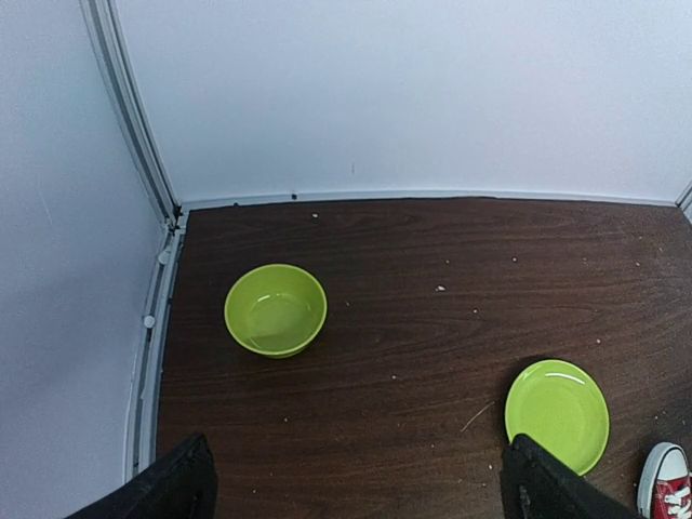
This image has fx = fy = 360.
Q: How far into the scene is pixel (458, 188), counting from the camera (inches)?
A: The camera is 23.9 in from pixel (458, 188).
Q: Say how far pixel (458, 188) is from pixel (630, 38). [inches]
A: Roughly 15.9 in in a straight line.
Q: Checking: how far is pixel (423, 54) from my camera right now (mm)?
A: The depth is 411 mm.
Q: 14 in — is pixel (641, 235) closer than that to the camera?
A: no
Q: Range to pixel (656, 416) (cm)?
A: I'd estimate 37.0 cm.
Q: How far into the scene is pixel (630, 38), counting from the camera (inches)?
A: Maybe 14.6 in.
